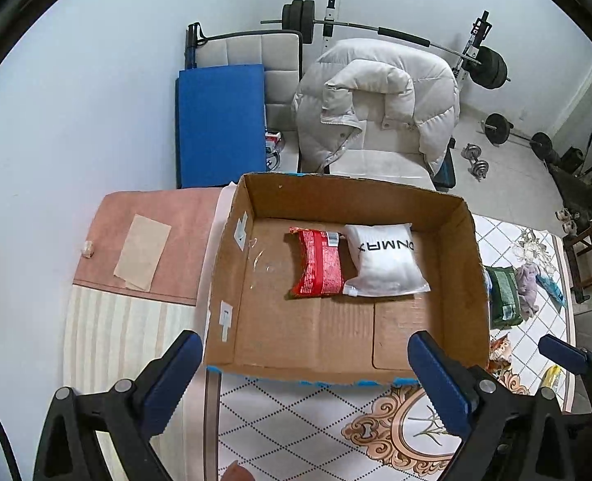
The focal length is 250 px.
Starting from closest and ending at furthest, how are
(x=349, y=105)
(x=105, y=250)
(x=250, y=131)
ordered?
1. (x=105, y=250)
2. (x=349, y=105)
3. (x=250, y=131)

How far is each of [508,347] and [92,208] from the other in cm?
82.9

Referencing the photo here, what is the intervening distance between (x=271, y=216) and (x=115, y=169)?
0.42 metres

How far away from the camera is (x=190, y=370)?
0.09 m

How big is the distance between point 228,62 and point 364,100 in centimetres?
46.9

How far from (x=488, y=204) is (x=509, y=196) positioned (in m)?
0.31

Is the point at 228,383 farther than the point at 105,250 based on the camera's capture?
No

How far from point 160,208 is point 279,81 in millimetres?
603

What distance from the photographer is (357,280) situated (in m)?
0.32

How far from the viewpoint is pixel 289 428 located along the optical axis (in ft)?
0.90

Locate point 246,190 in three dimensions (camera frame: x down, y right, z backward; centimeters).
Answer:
(-7.0, -6.8, -33.9)

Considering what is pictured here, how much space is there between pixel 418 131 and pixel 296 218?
0.65 metres

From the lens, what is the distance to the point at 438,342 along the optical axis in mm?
311

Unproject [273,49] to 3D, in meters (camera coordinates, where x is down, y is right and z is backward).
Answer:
(-0.625, -0.077, -0.645)

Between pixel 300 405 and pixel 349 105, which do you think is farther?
pixel 349 105

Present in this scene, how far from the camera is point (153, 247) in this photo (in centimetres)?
38.7

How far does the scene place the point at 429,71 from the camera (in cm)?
56.6

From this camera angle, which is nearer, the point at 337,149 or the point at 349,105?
the point at 349,105

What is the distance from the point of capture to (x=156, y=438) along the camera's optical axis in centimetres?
25.4

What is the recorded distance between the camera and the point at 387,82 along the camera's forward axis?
0.60 meters

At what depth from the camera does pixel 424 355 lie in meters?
0.08

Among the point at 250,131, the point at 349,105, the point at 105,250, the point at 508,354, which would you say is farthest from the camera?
the point at 250,131

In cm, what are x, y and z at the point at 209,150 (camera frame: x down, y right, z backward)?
(-28.7, -27.3, -72.9)
